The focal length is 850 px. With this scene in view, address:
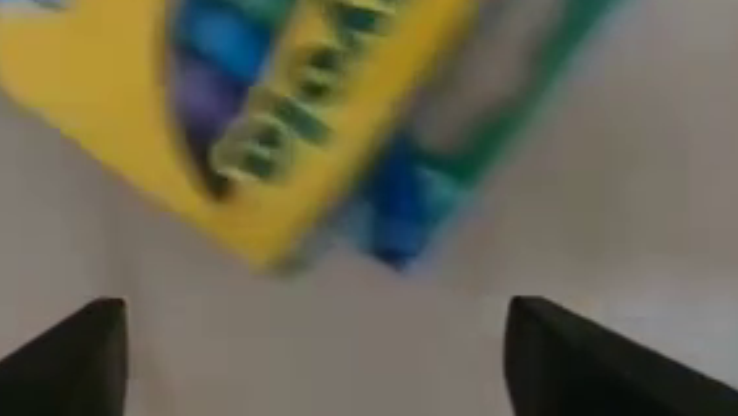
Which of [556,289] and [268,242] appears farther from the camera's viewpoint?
[556,289]

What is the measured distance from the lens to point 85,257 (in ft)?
0.491

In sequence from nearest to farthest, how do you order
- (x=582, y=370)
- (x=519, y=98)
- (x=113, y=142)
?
(x=582, y=370), (x=113, y=142), (x=519, y=98)

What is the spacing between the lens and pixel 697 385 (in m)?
0.085

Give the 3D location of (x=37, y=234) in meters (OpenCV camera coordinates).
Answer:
(-0.061, 0.005, 0.149)

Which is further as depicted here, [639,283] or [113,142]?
[639,283]

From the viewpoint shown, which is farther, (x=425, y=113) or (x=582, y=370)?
(x=425, y=113)

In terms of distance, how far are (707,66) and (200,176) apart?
0.076m

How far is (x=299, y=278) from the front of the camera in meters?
0.147

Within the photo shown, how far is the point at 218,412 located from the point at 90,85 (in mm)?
70

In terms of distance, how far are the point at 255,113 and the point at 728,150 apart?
0.072 m

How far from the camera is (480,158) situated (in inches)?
5.47

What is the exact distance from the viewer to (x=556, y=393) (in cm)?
9.6

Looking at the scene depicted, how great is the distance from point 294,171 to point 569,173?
0.157ft

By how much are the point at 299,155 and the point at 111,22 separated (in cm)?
3.1

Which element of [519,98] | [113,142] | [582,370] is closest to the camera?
[582,370]

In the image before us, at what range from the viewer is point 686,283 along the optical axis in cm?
14.2

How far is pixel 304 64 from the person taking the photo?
109 millimetres

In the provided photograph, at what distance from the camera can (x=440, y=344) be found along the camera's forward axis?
14.8 cm

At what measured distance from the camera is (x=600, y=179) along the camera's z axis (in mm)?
139

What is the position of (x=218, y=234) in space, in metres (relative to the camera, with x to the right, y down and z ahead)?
(-0.021, 0.004, 0.117)

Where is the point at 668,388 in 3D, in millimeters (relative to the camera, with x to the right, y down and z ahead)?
(27, 17, 84)

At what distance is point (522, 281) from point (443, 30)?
0.052m
